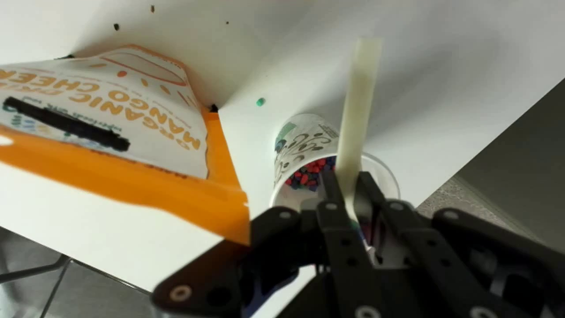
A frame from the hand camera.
- Tell me the distance from the viewpoint to point <49, 235>.
- Around 33.2 cm
- Checking: how far is point <49, 235> from point <297, 187>?
- Around 26.1 cm
- So how far is point <182, 188> from point <451, 14>?
- Around 28.4 cm
- Tell me the distance from the viewpoint to point <111, 234>.
- Around 34.0 cm
- Depth of point <457, 149> from the viewer?
- Around 34.6 cm
- Which would the camera see as farther away: point <297, 187> or point <182, 188>?
- Point <297, 187>
